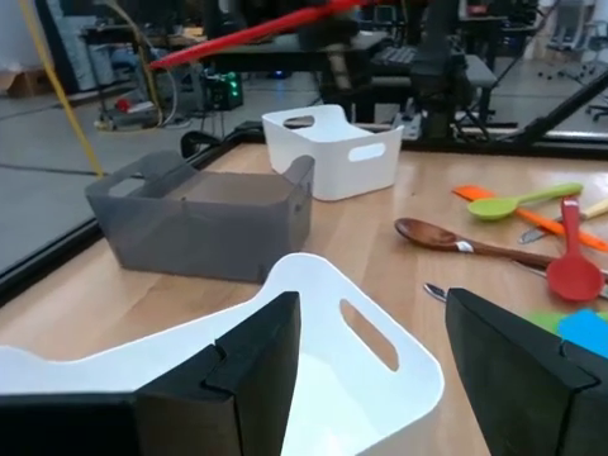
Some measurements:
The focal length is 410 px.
(1) Would the point at column 32, row 302 be more than 20 cm from the camera in this shot? True or false?
Solution: True
(2) What's farther from the viewpoint: the point at column 316, row 127 or the point at column 119, row 171?
Solution: It would be the point at column 316, row 127.
(3) Estimate the camera's range to the point at column 76, row 275.
Solution: About 40.8 cm from the camera.
(4) what is distance of the point at column 423, row 186 to the camera
Solution: Estimated at 56.3 cm.
(5) does the point at column 490, row 318 sit closer to the lens than the point at column 98, row 418 does
True or false?
Solution: False
